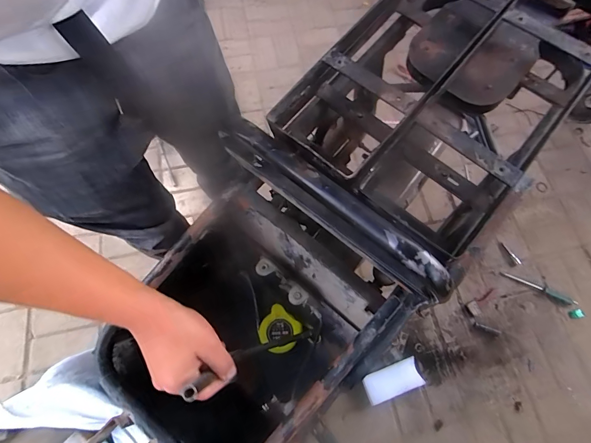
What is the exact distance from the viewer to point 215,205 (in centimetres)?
45.5

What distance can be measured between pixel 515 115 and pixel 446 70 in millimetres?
1026

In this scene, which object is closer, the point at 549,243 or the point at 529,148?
the point at 529,148

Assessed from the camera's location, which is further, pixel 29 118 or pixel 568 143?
pixel 568 143

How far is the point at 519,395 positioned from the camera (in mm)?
896

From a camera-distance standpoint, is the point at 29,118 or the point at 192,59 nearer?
the point at 29,118

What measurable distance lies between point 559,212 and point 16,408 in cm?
141.1

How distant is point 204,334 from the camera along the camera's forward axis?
0.364 metres

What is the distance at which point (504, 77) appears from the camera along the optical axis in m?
0.505

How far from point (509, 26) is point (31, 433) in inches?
33.90

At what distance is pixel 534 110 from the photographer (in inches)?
46.52

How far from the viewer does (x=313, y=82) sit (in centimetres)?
55.3

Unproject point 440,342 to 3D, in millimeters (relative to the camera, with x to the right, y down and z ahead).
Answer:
(439, 364, 984)

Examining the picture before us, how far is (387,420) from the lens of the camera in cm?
91.1

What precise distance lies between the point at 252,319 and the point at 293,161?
0.379 metres

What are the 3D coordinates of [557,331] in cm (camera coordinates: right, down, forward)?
(78.8, 33.0, 94.4)

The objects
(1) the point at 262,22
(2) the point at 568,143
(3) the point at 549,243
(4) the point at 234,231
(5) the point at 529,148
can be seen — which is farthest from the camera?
(1) the point at 262,22

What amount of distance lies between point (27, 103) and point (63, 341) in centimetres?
88.9

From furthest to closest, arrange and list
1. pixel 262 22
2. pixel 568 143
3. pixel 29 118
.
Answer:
pixel 262 22 → pixel 568 143 → pixel 29 118

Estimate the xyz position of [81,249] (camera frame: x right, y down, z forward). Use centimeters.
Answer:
(-18.9, 2.5, 32.7)

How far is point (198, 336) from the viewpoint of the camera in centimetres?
35.9

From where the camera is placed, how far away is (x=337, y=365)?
1.224 feet

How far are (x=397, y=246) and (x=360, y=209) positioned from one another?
0.050m
